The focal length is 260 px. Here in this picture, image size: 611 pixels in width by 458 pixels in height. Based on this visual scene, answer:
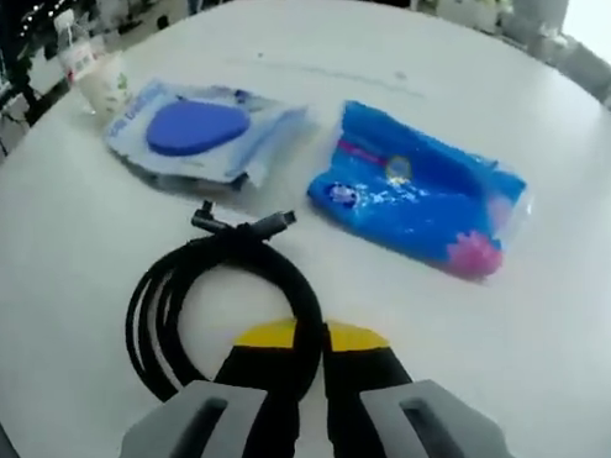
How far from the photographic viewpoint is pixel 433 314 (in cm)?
12.8

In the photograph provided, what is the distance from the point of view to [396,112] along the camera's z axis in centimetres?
22.1

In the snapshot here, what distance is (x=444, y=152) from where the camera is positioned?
141 mm

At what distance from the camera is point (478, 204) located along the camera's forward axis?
0.451 feet

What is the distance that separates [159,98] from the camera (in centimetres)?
23.6

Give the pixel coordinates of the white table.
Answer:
(578, 324)

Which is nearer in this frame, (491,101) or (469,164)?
(469,164)

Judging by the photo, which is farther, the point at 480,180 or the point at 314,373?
the point at 480,180

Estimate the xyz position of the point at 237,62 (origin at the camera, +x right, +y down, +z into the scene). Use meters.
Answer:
(-0.096, -0.227, 0.299)

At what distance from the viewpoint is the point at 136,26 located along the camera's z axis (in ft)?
8.958

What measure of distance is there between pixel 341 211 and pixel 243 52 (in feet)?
1.051

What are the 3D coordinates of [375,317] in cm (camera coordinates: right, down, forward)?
(3.7, 4.7, 13.0)

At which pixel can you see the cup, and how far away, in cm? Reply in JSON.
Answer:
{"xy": [109, 83], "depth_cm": 20.1}

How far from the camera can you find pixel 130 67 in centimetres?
36.0

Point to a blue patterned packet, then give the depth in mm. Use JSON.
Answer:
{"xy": [417, 194], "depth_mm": 151}

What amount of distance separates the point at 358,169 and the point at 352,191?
0.016 m

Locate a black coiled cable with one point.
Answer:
(152, 310)

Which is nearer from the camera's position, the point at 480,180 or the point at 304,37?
the point at 480,180

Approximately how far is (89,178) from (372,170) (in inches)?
10.42

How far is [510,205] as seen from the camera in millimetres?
126

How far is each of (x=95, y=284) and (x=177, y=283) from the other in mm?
78
